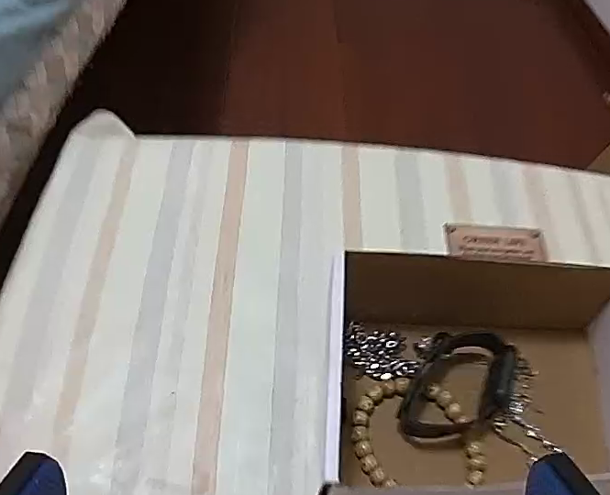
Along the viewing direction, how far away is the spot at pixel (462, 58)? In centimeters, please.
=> 128.8 cm
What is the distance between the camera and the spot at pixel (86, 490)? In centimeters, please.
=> 27.3 cm
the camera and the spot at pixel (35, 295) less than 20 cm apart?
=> no
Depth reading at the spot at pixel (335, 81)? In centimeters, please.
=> 120.9 cm
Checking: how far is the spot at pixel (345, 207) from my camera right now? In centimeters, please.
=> 39.4 cm
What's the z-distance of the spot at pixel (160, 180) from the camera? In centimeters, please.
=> 40.7 cm
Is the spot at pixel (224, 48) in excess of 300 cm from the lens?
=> no
